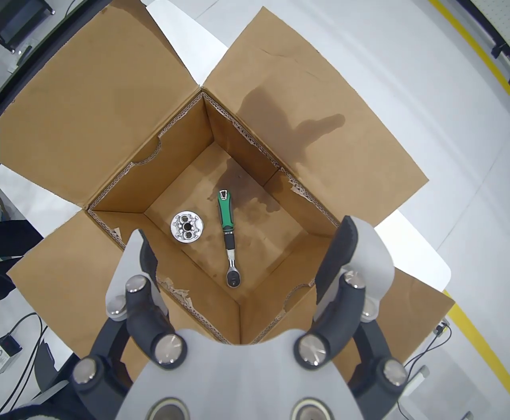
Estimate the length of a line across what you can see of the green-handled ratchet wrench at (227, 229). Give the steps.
True size ~ 19.7 cm
Endpoints: (223, 190), (234, 287)
Apparent size = sqrt((234 - 223)**2 + (287 - 190)**2) = 98 px
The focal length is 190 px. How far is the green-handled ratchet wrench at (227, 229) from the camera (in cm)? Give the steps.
Distance = focal length * true size / apparent size = 190 * 19.7 / 98 = 38.2 cm
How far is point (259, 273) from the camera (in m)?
0.41
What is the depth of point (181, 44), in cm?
42.5
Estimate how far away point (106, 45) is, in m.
0.18
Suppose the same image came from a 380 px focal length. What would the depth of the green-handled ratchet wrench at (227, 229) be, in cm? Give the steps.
Distance = focal length * true size / apparent size = 380 * 19.7 / 98 = 76.4 cm
